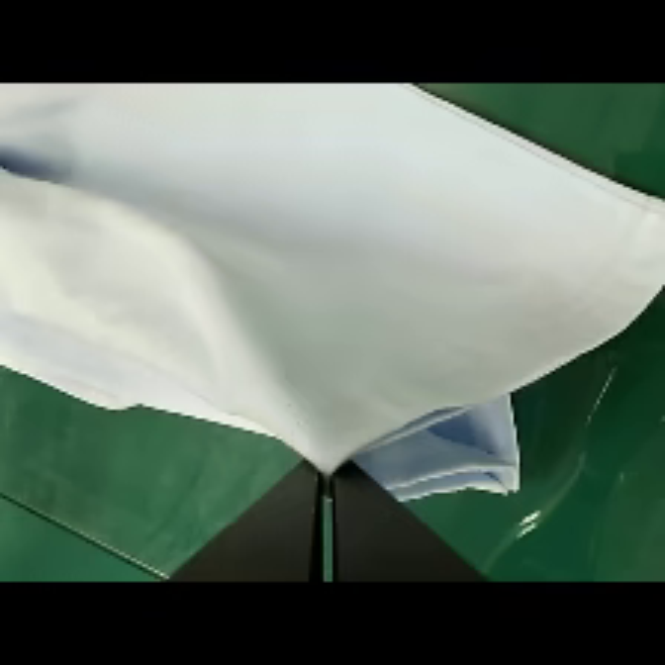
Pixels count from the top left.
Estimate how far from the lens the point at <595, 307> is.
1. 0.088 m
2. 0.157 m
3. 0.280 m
3. 0.280 m
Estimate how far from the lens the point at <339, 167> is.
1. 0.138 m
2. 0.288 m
2. 0.288 m
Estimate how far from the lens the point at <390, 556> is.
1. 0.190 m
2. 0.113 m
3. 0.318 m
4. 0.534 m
2. 0.113 m
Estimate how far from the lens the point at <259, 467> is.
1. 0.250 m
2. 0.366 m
2. 0.366 m
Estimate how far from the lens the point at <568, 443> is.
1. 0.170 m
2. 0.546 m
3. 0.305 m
3. 0.305 m
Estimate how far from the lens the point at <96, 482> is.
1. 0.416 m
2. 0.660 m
1. 0.416 m
